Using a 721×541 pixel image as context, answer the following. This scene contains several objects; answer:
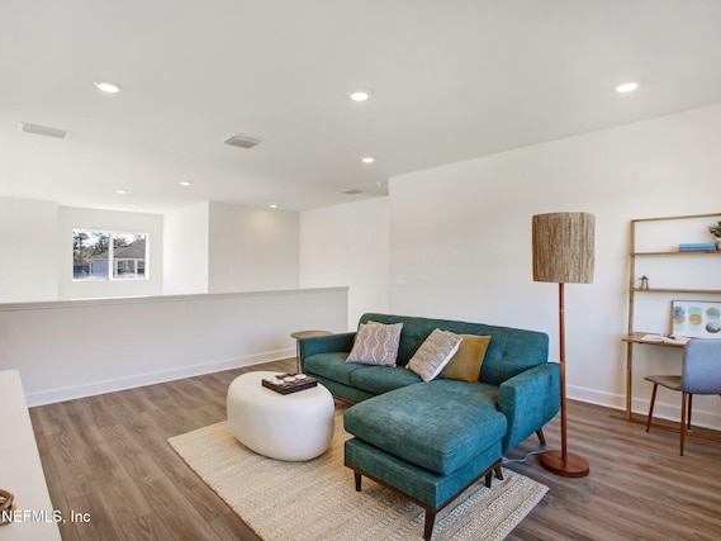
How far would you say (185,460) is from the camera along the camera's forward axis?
268 centimetres

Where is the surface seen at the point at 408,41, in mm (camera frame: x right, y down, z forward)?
(276, -1319, 2234)

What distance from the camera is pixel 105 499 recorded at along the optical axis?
223 centimetres

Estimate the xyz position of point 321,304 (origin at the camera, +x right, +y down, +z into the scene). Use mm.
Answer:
(-628, 546, 6165)

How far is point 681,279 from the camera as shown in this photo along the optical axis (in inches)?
131

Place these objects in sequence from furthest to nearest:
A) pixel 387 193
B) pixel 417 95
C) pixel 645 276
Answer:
pixel 387 193 → pixel 645 276 → pixel 417 95

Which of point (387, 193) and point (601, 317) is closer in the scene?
point (601, 317)

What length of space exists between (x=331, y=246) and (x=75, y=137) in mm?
4849

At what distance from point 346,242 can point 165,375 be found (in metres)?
4.12

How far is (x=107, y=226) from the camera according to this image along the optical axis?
8574 mm

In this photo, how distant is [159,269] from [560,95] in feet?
30.1

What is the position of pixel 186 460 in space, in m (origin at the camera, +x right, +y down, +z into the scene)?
(-1.21, 1.32, 2.68)

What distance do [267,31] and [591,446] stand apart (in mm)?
3537

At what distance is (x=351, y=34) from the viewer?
7.09 feet

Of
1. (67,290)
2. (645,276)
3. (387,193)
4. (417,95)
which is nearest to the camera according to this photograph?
(417,95)

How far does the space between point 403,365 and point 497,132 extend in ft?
7.77

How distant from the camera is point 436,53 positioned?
237 centimetres

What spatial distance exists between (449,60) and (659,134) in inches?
88.6

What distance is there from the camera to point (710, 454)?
9.20ft

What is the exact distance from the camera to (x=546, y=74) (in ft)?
8.63

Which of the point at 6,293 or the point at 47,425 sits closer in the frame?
the point at 47,425

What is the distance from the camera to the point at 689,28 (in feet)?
7.06
